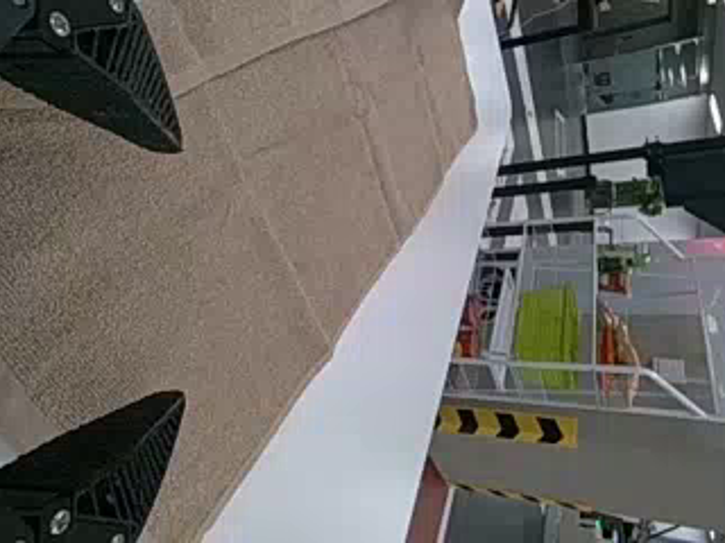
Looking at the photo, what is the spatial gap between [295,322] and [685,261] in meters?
2.25

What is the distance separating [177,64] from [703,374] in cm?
241.2

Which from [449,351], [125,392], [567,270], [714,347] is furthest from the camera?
[567,270]

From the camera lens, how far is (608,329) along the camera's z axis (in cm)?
159.6

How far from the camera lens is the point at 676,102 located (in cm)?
840.7

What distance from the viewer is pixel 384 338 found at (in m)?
0.53

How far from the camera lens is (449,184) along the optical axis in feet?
2.44

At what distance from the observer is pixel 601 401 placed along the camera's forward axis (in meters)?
1.65

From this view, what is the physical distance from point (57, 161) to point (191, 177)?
7.8 centimetres

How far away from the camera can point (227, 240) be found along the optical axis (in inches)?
12.74

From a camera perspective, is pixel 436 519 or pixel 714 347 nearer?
pixel 714 347

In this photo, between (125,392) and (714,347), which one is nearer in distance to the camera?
(125,392)

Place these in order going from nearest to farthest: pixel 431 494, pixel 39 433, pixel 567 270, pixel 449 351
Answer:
pixel 39 433
pixel 449 351
pixel 567 270
pixel 431 494

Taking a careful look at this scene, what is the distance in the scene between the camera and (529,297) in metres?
1.83

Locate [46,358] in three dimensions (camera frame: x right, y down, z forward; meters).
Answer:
(-0.142, 0.039, 0.224)

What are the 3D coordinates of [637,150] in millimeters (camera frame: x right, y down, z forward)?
(1176, -518, 2052)

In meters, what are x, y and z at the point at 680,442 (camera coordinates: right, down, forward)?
(1.260, 0.677, 1.896)

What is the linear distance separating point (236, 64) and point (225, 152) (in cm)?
6.5

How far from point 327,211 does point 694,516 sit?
105.82 inches

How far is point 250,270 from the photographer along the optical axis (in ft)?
1.12

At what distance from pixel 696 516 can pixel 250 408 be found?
272.0 cm

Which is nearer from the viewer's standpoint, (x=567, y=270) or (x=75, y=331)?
(x=75, y=331)

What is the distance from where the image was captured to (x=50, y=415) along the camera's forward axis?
22.5 cm
